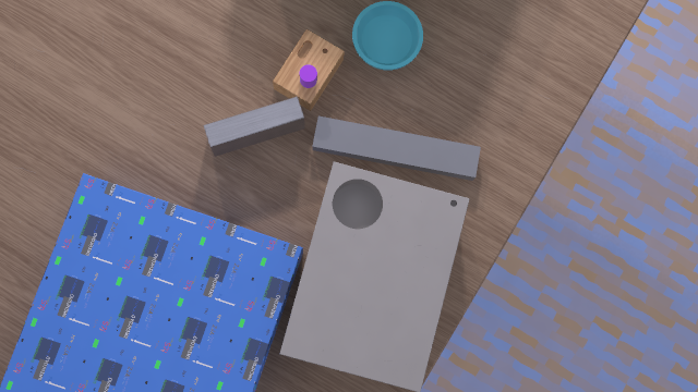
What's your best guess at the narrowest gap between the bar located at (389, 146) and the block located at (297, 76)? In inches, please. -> 0.5
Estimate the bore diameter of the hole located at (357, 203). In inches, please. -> 1.8
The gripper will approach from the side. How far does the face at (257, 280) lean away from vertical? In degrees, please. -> 90
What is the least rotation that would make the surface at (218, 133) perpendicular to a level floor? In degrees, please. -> 90
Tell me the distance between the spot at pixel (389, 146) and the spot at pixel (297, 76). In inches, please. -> 4.5
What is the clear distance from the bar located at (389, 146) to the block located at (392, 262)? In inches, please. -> 0.9
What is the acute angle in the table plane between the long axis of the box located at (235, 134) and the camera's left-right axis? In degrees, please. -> 18
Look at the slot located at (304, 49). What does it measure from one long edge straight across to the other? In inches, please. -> 0.4
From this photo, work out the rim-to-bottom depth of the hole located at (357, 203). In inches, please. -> 1.0
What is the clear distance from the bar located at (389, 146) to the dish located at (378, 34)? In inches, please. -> 2.3
